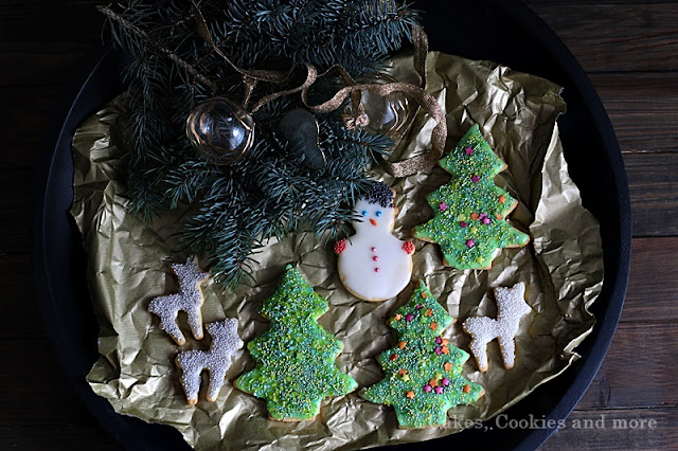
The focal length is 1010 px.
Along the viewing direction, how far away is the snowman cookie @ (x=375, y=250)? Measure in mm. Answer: 650 millimeters from the camera.
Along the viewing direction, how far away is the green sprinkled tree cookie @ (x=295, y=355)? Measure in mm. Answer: 638 millimeters from the camera.
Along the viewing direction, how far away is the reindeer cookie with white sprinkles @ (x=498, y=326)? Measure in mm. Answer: 638 millimeters from the camera.
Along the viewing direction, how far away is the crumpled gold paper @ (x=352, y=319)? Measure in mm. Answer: 649 millimeters from the camera.
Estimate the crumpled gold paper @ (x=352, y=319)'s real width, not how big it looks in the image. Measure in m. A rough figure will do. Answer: Close to 0.33 meters.
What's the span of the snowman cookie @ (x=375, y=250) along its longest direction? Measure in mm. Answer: I'd say 76 millimeters.
